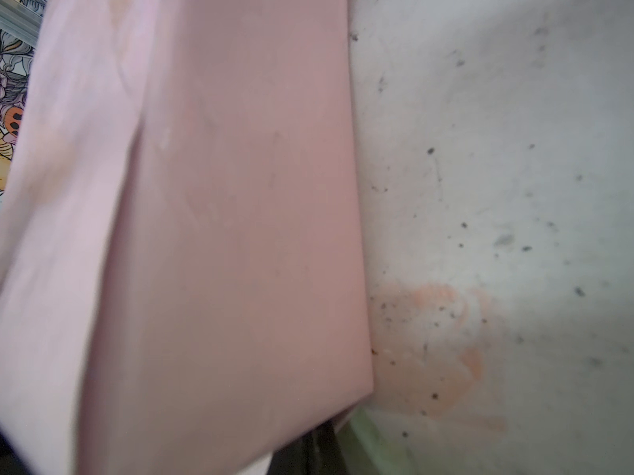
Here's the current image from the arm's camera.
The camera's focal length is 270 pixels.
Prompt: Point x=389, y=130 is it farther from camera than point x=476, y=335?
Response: Yes.

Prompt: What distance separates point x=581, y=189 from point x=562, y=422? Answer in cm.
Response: 5.2 cm.

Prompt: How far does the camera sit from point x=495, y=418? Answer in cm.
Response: 6.8 cm.

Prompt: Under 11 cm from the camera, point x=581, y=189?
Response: Yes.

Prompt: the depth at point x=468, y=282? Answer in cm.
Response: 7.8 cm.

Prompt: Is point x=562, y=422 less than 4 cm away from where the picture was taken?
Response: No.

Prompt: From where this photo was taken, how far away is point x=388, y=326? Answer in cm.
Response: 8.7 cm.

